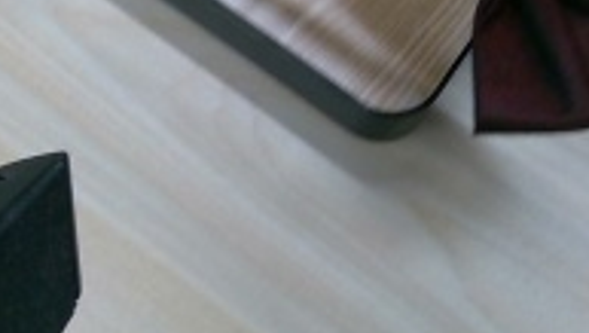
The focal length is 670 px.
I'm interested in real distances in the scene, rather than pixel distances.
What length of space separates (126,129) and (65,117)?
2.4 cm

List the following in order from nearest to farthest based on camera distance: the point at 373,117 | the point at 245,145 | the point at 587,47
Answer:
1. the point at 587,47
2. the point at 373,117
3. the point at 245,145

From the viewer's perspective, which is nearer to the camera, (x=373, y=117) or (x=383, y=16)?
(x=373, y=117)

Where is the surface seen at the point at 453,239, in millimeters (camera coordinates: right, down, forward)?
(56, 26, 235)

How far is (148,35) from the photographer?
0.26 meters

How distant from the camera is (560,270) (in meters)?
0.23

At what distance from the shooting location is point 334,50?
0.815 feet

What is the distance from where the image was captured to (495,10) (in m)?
0.19

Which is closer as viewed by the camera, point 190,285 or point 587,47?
point 587,47

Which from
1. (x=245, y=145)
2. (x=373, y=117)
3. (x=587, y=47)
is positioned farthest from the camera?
(x=245, y=145)

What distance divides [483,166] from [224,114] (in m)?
0.10

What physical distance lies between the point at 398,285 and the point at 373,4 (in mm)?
106

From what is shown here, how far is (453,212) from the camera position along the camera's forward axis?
238 millimetres

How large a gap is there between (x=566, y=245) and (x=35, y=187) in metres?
0.20

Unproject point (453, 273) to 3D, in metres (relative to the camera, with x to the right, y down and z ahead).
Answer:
(0.055, 0.037, 0.232)

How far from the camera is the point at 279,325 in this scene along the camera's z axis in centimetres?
22.5

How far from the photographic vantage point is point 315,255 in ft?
0.76

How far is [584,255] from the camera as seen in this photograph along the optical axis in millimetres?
234

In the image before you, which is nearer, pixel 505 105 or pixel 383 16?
pixel 505 105

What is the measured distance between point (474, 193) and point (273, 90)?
0.08 m

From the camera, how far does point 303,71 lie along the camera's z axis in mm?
231

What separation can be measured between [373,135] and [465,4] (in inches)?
2.61

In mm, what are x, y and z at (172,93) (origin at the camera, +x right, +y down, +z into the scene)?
(-46, -28, 249)
